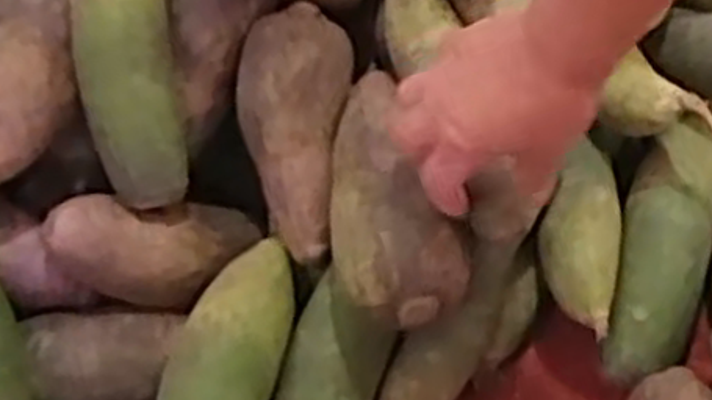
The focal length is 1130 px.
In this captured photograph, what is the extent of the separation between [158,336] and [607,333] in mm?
274

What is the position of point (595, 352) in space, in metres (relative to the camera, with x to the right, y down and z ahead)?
(0.151, 0.096, 0.697)

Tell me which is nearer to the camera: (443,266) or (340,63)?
(443,266)

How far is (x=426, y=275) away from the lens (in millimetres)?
611

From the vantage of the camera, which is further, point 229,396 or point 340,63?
point 340,63

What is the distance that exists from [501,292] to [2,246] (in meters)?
0.297

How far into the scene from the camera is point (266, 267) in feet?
2.267

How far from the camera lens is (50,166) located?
0.731 m

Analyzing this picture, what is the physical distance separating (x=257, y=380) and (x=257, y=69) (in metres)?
0.184

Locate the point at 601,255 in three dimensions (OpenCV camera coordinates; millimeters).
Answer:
(150, 34, 677)

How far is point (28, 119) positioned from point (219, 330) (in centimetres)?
16.4

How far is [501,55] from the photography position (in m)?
0.526

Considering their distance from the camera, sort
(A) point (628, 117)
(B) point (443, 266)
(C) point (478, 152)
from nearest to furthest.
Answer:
(C) point (478, 152) → (B) point (443, 266) → (A) point (628, 117)

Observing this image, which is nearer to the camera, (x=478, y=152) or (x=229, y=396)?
(x=478, y=152)

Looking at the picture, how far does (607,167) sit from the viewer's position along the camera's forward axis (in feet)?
2.350

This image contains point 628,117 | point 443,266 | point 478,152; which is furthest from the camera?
point 628,117

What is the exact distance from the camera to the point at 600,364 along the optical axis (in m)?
0.691

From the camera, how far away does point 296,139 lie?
695 millimetres

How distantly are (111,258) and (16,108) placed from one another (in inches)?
3.96

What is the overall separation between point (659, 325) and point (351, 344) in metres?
0.186

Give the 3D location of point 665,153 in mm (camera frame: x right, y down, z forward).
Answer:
(200, -30, 715)

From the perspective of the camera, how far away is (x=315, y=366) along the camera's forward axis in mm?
655

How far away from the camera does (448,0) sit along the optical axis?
27.48 inches
